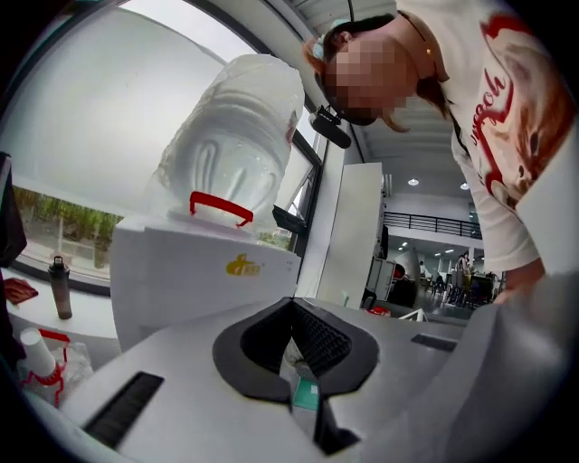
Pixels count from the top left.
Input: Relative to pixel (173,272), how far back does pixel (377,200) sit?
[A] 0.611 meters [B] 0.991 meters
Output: B
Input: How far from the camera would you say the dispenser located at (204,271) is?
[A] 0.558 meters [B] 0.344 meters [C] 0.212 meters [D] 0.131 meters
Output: D
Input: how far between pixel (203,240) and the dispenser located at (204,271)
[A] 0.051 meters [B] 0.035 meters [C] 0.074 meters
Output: B
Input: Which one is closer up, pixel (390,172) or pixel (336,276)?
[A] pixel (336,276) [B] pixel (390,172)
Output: A
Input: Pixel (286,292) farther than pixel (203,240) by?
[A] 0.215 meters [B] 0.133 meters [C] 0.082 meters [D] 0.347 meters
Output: B
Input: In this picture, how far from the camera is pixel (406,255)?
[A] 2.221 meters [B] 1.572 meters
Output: A
